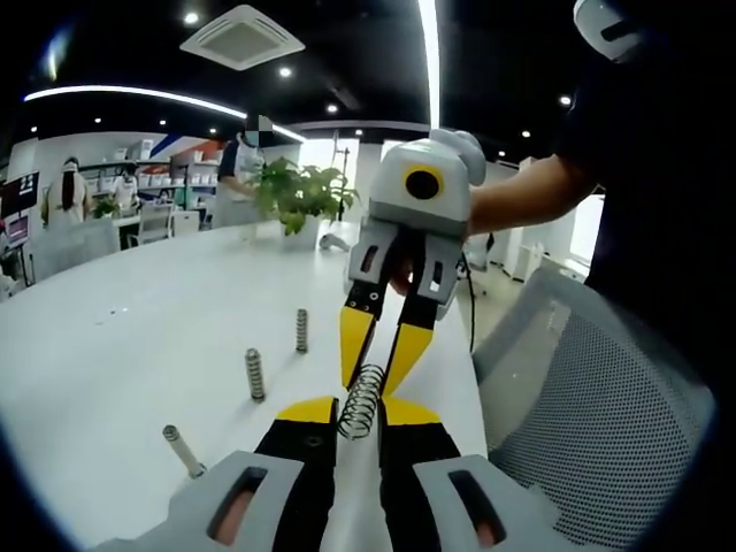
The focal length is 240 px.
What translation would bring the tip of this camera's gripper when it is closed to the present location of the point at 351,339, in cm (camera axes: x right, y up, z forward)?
(-1.1, 2.6, 2.3)

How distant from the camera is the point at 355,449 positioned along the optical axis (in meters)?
0.169

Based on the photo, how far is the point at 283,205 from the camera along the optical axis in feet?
2.435

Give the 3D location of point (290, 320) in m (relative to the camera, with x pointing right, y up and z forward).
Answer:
(-0.115, -0.057, 0.364)

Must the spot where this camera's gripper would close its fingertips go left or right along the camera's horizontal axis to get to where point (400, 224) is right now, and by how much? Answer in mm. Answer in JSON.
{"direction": "right", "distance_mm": 25}

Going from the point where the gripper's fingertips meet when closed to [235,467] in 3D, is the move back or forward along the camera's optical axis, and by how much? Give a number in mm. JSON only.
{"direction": "back", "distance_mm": 71}

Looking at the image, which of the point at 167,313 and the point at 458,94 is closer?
the point at 167,313

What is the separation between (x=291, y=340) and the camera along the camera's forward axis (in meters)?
0.313

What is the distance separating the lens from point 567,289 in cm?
21.8

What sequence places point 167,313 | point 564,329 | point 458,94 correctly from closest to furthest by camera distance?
point 564,329 < point 167,313 < point 458,94

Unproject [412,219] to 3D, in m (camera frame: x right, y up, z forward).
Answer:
(0.036, 0.049, 0.177)

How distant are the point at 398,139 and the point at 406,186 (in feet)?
17.631

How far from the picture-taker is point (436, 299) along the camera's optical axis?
0.153m

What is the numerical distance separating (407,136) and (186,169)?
4.275 metres

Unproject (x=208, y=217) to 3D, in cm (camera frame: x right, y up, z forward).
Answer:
(-283.9, 120.4, 366.4)

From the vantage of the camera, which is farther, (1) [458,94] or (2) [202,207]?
(2) [202,207]

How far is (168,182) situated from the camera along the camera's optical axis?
9.427 ft

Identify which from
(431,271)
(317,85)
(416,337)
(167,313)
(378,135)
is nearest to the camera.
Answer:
(416,337)

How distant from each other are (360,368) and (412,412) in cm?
5.3

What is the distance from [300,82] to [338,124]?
62.24 inches

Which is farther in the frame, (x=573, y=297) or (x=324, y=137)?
(x=324, y=137)

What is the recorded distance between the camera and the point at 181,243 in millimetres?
793

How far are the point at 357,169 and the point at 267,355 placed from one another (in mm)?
5228

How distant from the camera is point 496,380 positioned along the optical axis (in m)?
0.288

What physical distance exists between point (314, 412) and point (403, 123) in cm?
524.6

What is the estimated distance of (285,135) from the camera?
14.264 feet

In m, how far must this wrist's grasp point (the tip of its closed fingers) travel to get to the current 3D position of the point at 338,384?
0.143
